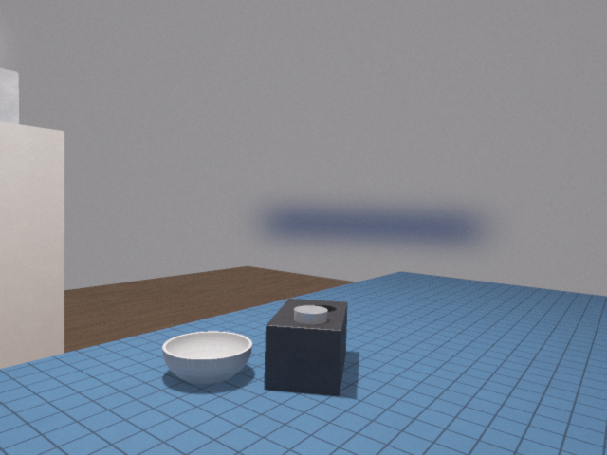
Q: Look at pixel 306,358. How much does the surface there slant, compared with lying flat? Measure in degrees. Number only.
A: 90
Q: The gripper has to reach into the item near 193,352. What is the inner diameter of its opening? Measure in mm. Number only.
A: 92
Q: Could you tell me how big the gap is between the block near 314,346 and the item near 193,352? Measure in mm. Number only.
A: 22
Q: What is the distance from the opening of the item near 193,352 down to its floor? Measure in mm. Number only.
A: 27
